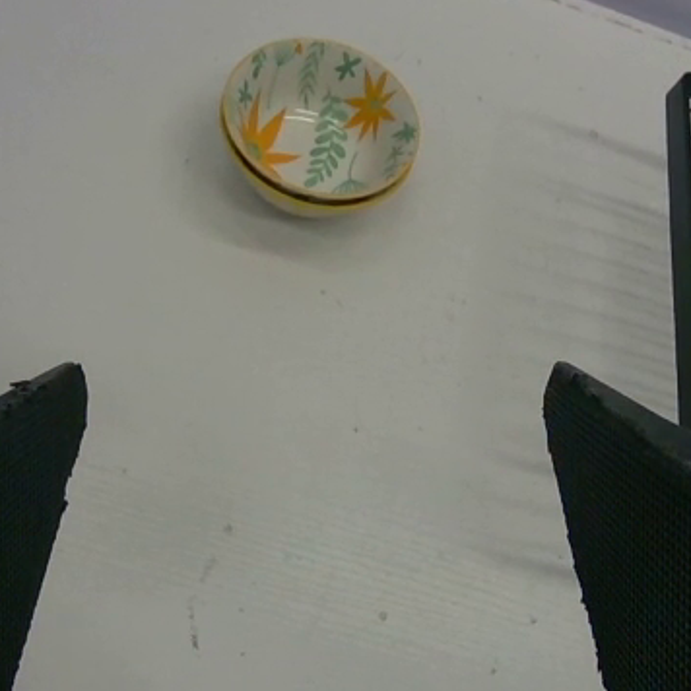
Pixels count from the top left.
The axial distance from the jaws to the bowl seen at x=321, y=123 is 13.4 in.
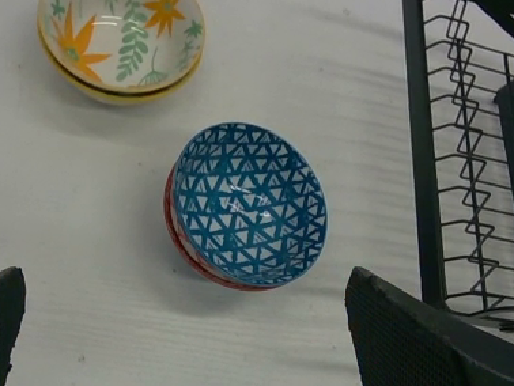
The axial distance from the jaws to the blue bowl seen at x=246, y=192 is 8.1 in.
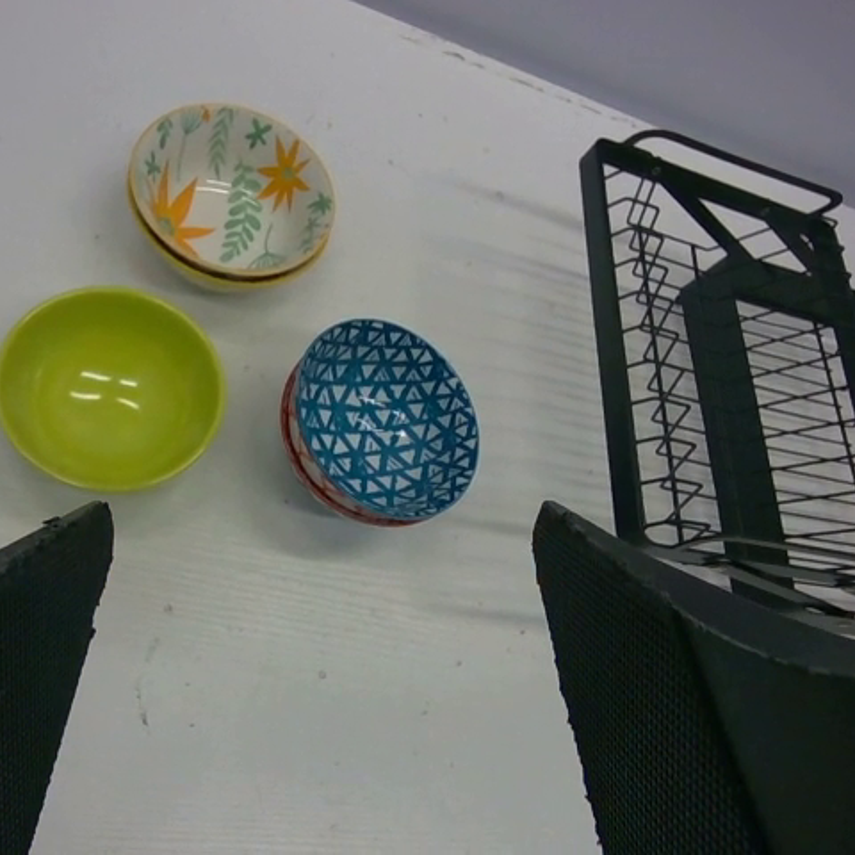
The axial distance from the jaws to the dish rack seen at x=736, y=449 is 9.4 in.
